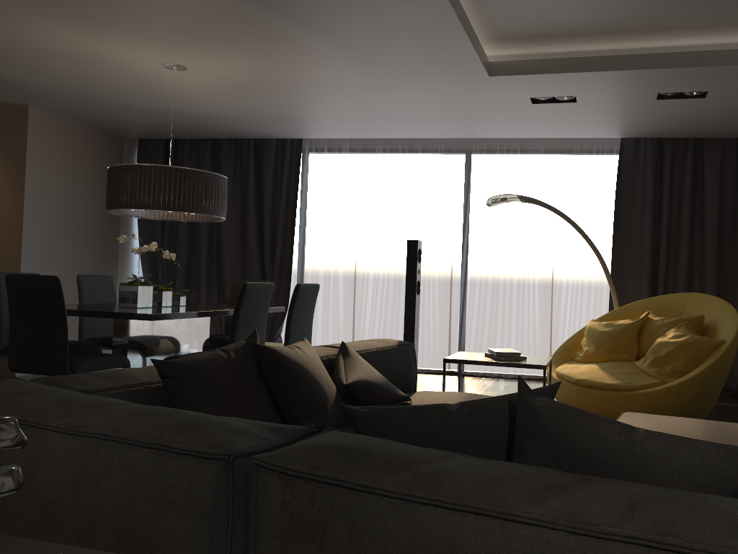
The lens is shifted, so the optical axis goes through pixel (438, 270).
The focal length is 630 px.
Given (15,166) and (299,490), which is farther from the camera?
(15,166)

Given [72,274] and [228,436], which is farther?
[72,274]

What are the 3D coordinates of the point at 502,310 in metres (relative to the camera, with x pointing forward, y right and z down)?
(6.92, 0.70, 0.43)

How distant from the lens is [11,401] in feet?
4.90

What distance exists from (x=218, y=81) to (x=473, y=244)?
3.17 meters

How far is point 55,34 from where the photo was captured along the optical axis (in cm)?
406

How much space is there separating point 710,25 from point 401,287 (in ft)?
13.5

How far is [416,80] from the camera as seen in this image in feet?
15.5

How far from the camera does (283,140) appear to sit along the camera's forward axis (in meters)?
7.16

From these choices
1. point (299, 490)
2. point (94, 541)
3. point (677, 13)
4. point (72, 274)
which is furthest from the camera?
point (72, 274)

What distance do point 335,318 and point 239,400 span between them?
5142 mm

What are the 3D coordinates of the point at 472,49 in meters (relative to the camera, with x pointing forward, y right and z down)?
(4.05, 0.22, -1.41)

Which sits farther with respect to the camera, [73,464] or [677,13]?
[677,13]

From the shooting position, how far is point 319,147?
7221 millimetres

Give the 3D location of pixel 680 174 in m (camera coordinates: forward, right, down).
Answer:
(6.33, 2.42, -0.96)

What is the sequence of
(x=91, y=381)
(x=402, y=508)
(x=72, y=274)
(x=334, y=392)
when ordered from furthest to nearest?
1. (x=72, y=274)
2. (x=334, y=392)
3. (x=91, y=381)
4. (x=402, y=508)

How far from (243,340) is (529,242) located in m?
4.92

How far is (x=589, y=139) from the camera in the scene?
22.3 feet

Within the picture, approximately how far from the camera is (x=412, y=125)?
19.9ft

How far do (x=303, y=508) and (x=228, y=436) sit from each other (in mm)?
262

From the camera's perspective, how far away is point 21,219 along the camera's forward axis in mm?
5833

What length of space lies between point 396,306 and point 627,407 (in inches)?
135

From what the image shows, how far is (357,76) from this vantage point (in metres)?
4.68
